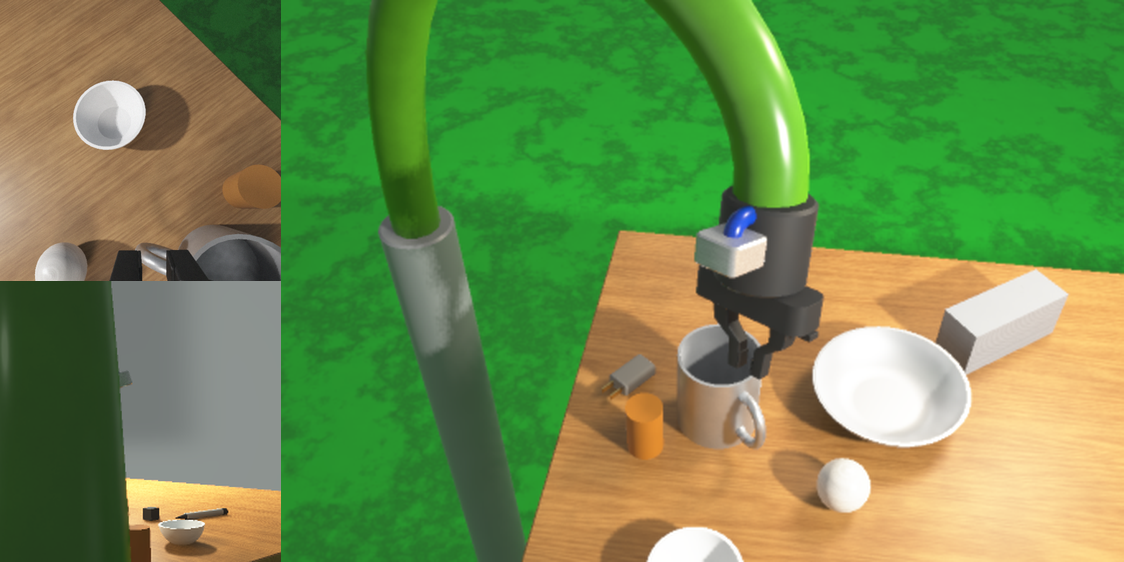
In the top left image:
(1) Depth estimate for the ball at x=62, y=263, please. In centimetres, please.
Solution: 20.4 cm
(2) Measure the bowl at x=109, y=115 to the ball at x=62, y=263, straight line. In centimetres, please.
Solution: 16.3 cm
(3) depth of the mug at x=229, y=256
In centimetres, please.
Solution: 22.7 cm
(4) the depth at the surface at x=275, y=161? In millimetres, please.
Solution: 251 mm
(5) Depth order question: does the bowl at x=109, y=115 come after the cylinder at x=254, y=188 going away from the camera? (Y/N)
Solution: Y
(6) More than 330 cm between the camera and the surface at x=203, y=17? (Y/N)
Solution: N
